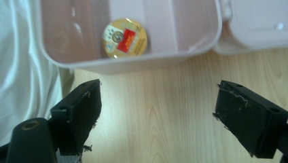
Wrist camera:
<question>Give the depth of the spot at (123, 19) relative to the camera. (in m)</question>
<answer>Depth: 0.232 m.</answer>
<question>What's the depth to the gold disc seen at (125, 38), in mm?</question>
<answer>The camera is 230 mm from the gold disc seen at (125, 38).</answer>
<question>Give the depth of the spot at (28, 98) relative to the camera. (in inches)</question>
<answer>It's 9.7 in away.</answer>
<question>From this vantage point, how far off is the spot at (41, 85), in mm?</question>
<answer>I'd say 256 mm.</answer>
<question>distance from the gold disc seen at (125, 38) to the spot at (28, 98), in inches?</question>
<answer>approx 7.5 in</answer>
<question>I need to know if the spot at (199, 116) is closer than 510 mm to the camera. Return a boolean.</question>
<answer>True</answer>
